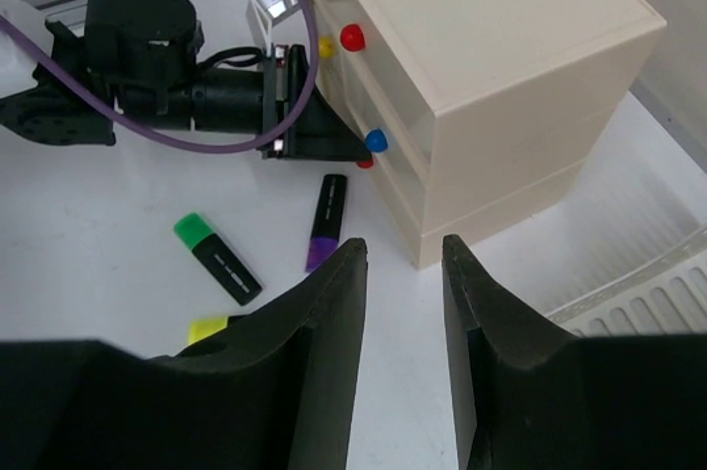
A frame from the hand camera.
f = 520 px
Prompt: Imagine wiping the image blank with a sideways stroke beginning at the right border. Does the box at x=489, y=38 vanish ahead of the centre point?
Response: Yes

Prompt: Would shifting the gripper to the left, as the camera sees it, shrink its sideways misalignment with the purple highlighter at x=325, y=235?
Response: Yes

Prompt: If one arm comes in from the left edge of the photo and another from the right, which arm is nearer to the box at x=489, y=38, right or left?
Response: Right

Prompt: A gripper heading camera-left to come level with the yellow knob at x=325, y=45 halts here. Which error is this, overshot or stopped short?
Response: Stopped short

